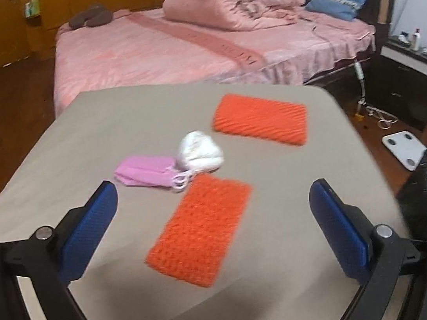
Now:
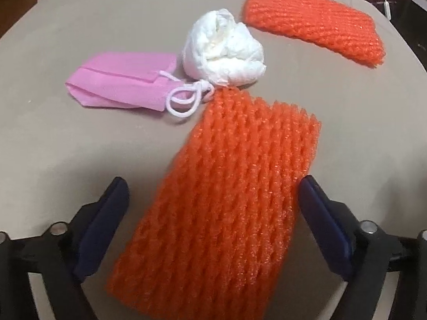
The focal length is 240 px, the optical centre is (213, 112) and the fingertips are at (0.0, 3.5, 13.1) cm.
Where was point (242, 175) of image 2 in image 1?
[206, 214]
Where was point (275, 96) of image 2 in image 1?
[228, 175]
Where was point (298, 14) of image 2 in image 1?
[248, 119]
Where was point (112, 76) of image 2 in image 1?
[141, 169]
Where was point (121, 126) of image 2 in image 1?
[147, 195]
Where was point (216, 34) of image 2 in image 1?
[193, 146]
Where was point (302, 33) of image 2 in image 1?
[249, 132]
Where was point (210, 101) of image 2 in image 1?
[193, 180]
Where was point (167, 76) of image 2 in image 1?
[171, 169]
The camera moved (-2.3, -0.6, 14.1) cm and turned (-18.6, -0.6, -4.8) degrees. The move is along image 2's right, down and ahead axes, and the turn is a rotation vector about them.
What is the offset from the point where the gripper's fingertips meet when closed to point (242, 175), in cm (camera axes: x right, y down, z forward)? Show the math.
Same point in image 1: (206, 214)
Lens distortion: too large to triangulate
Estimated depth ~ 11.0 cm
Right of the camera = (x - centre x) * depth / focal length = (242 - 213) * 11.0 / 240 = 1.3 cm
Down from the camera = (y - centre y) * depth / focal length = (175 - 112) * 11.0 / 240 = 2.9 cm
From the fingertips = (right, down, depth) - fingertips = (1.3, 2.9, 11.0) - (0.0, 3.5, 13.1) = (1.3, -0.6, -2.1) cm
If I closed now, would that point be between the fingertips? maybe
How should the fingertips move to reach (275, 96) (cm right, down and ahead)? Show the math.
Same point in image 1: (228, 175)
Lens distortion: small
With the camera's turn undone = (228, 175) rotated by (18.6, 0.6, 4.8) degrees = (228, 97)
Parallax in x = 228 - 275 = -47 px
Pixels from centre = 228 - 213 = 15 px
Depth = (focal length * move right - pixels from centre * move ahead) / parallax = (240 * (-2.3) - 15 * 14.1) / (-47) = (-552 - 211.5) / (-47) = -763.5 / (-47) = 16.2 cm
Right of the camera ~ 4.4 cm
Down from the camera ~ -1.2 cm
From the fingertips = (right, down, depth) - fingertips = (4.4, -1.2, 16.2) - (0.0, 3.5, 13.1) = (4.4, -4.7, 3.1) cm
If I closed now, would that point be between the fingertips? no
